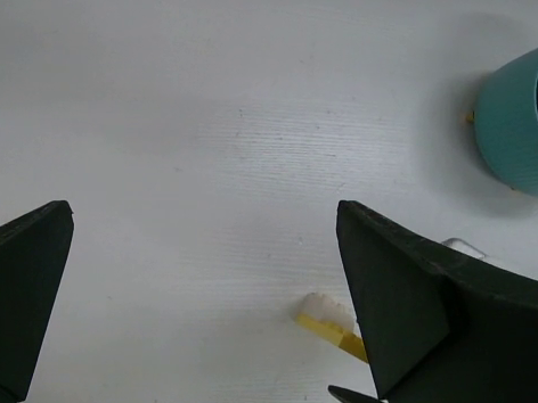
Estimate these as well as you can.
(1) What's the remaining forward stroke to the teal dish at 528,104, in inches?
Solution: 7.6 in
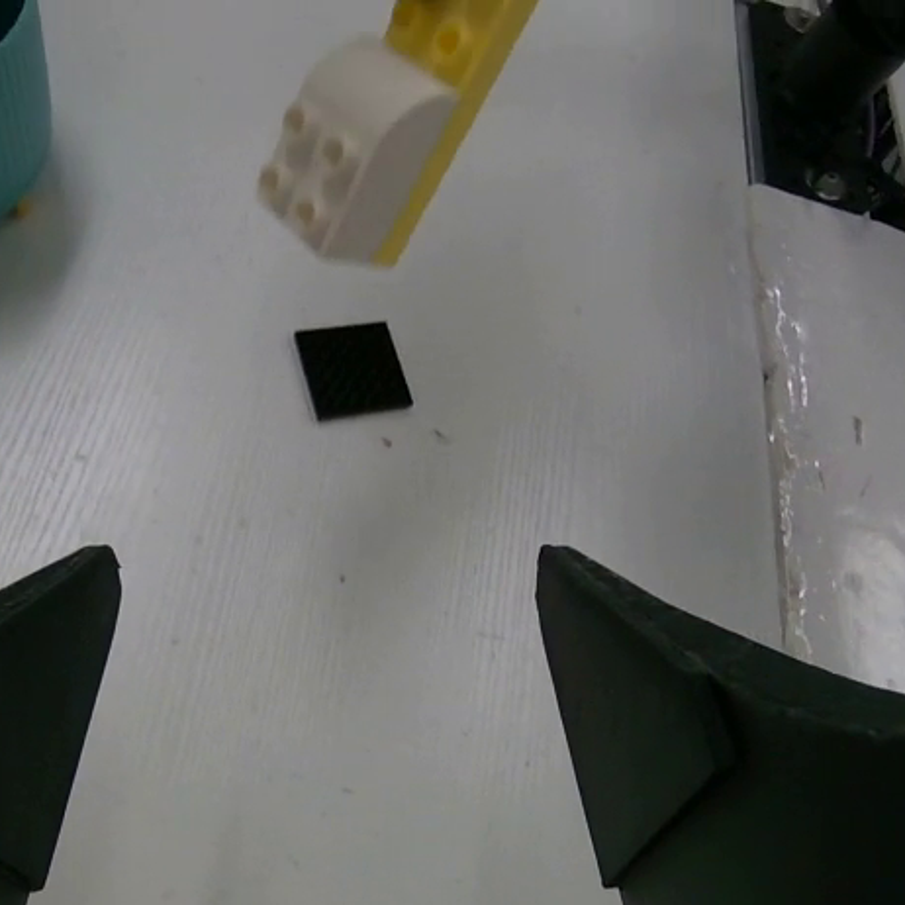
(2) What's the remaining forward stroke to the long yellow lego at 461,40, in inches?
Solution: 4.6 in
